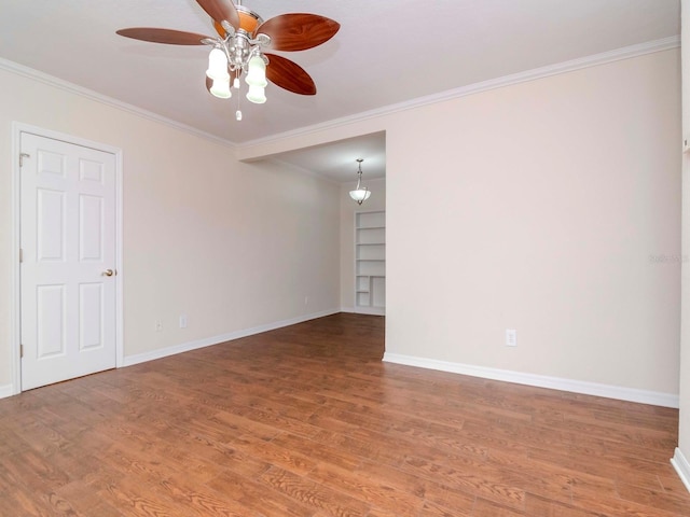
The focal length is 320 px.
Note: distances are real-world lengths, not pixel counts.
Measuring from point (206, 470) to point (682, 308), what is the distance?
99.6 inches

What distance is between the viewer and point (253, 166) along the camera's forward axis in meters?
4.61

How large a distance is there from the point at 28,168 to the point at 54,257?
743 millimetres

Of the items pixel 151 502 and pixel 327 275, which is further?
pixel 327 275

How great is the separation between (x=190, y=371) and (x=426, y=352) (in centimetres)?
226

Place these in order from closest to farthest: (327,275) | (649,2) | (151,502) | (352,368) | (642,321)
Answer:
(151,502) < (649,2) < (642,321) < (352,368) < (327,275)

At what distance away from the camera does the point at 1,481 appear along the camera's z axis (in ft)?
5.01

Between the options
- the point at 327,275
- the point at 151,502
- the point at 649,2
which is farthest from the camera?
the point at 327,275

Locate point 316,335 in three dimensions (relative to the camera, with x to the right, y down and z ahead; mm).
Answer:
(-396, 1069, 4453)

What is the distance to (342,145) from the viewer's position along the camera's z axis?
4.17 m

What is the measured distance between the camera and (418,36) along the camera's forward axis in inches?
86.2

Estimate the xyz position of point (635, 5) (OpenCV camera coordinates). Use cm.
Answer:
(174, -151, 192)

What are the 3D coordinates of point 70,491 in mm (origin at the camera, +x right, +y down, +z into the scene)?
(-1255, 1067, 1469)

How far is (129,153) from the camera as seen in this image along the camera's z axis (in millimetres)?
3252

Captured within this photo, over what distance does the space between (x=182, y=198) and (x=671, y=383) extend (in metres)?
4.70

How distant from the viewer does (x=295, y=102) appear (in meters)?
3.11

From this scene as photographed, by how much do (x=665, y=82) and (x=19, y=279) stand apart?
5.07 m

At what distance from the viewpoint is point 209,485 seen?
1.50m

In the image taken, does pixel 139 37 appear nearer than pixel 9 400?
Yes

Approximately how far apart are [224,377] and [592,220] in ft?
10.9

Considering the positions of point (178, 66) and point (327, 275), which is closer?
point (178, 66)

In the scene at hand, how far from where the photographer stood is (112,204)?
3109 mm

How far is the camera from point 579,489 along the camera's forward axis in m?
1.46
